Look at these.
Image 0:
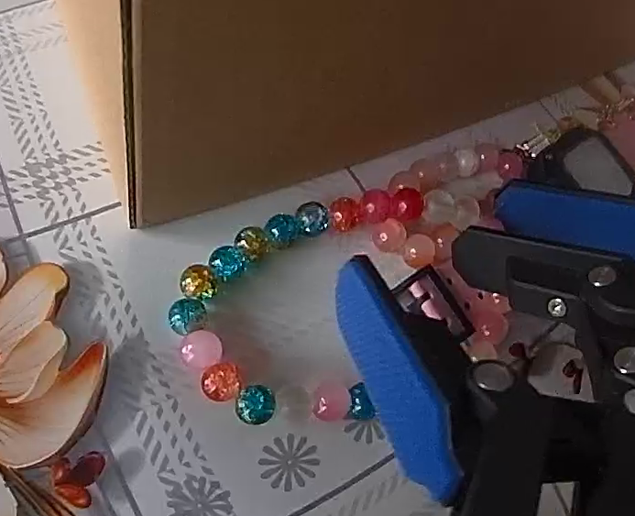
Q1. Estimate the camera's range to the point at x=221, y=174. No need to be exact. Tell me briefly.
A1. 161 mm.

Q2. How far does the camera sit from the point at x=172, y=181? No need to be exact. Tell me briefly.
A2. Estimated at 152 mm.

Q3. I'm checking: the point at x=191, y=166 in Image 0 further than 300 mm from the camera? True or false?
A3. false

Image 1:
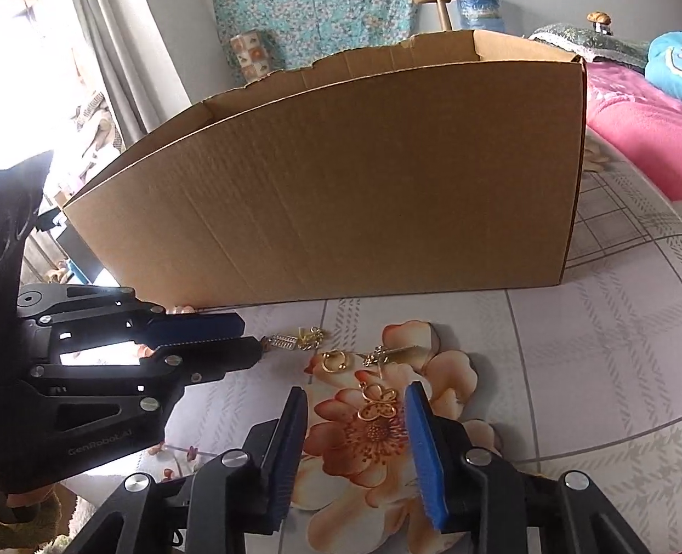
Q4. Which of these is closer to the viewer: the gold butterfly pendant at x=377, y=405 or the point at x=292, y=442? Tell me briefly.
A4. That's the point at x=292, y=442.

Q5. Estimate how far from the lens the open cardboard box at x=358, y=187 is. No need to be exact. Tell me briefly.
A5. Somewhere near 131 mm.

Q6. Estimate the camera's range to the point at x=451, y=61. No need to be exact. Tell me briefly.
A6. Estimated at 249 mm.

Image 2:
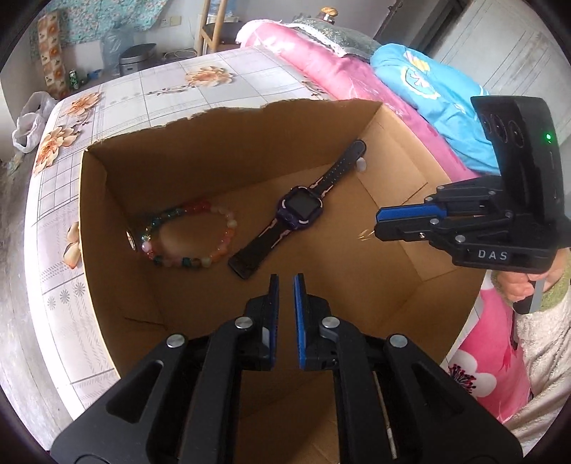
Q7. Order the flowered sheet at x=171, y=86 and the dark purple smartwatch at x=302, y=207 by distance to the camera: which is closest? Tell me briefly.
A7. The dark purple smartwatch is the nearer one.

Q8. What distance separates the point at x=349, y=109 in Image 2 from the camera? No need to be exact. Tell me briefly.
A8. Close to 200 mm.

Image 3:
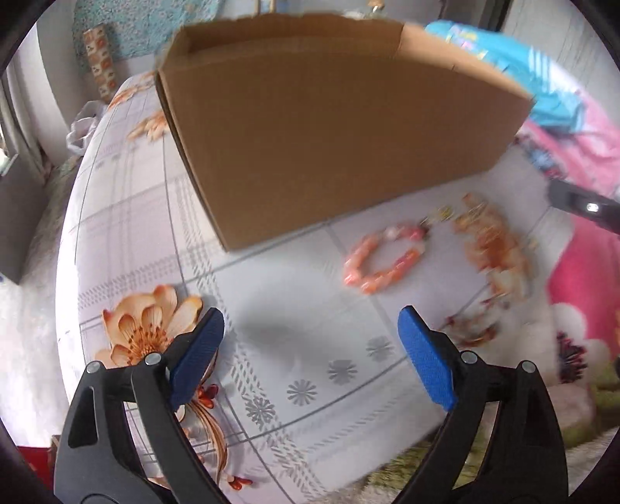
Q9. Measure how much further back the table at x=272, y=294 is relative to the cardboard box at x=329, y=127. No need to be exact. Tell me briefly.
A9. Around 43 mm, I think.

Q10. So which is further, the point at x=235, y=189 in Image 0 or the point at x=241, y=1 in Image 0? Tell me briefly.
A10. The point at x=235, y=189 in Image 0 sits farther back.

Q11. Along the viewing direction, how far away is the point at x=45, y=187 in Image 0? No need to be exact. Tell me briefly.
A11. Somewhere near 169 mm.

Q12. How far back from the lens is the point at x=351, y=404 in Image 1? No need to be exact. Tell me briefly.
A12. About 138 mm from the camera.

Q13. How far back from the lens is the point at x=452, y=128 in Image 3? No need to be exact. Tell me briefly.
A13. Around 115 mm.

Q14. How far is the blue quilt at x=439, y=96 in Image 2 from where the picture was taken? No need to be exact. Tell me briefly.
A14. It's about 409 mm away.

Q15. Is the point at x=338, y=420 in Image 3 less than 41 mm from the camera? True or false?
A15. false

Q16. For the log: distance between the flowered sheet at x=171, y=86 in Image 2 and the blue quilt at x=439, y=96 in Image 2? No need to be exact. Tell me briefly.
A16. Approximately 645 mm.

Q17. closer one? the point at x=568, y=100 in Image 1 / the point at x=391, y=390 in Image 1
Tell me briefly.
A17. The nearer one is the point at x=568, y=100 in Image 1.

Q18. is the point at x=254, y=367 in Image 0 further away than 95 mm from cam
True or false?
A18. true

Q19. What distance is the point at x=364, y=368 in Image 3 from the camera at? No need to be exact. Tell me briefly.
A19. About 113 mm from the camera.

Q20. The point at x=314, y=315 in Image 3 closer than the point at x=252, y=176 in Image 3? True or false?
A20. false

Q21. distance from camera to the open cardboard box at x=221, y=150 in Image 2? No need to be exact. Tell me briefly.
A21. It's roughly 167 mm from the lens.

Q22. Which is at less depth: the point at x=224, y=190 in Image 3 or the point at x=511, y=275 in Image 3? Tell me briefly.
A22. It's the point at x=224, y=190 in Image 3.

